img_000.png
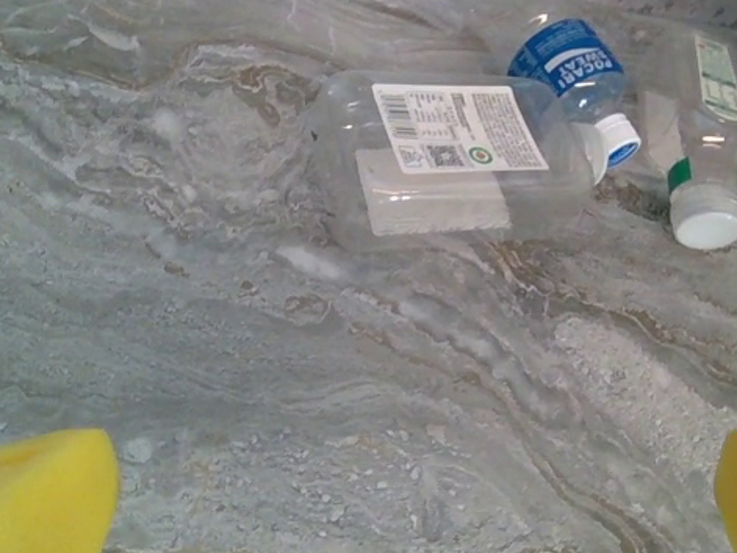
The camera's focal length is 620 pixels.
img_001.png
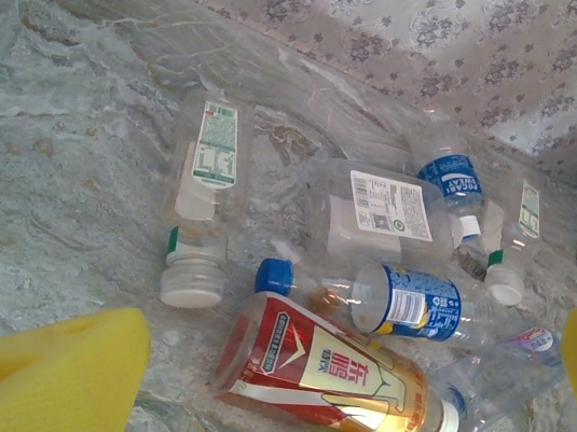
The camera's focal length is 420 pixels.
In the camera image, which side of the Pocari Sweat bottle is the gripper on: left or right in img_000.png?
left

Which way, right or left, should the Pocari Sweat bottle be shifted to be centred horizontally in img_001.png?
left

